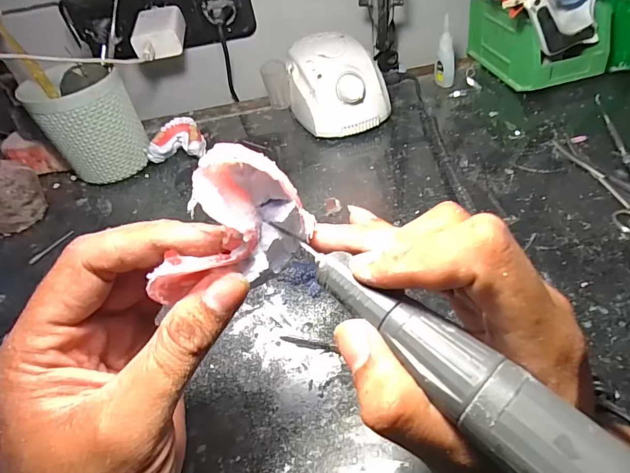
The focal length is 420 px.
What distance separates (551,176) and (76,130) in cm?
48.2

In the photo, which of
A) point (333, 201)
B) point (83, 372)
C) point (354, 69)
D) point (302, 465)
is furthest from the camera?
point (354, 69)

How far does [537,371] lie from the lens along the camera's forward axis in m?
0.123

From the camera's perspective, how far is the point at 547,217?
36.0cm

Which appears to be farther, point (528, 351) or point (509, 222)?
point (509, 222)

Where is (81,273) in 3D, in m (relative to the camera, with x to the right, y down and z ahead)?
(-0.081, 0.013, 0.154)

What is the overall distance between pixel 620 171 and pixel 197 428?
1.455ft

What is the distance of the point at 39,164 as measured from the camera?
21.03 inches

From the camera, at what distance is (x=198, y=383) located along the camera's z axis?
30.6 cm

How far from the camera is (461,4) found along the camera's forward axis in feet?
1.857

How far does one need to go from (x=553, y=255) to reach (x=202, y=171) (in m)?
0.302

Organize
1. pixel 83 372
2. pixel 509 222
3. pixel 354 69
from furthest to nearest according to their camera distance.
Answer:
pixel 354 69 → pixel 509 222 → pixel 83 372

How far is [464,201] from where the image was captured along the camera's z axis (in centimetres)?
37.0

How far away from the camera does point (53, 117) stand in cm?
43.8

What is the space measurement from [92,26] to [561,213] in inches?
22.80

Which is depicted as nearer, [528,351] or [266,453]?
[528,351]

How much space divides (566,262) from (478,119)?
23.1 cm

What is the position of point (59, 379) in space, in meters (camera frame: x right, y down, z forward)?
(-0.088, 0.050, 0.154)

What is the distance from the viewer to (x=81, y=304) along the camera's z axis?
15.6cm

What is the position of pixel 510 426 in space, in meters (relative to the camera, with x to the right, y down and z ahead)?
(0.054, 0.052, 0.110)

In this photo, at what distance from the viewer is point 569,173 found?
1.289ft

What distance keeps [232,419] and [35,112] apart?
1.188 feet
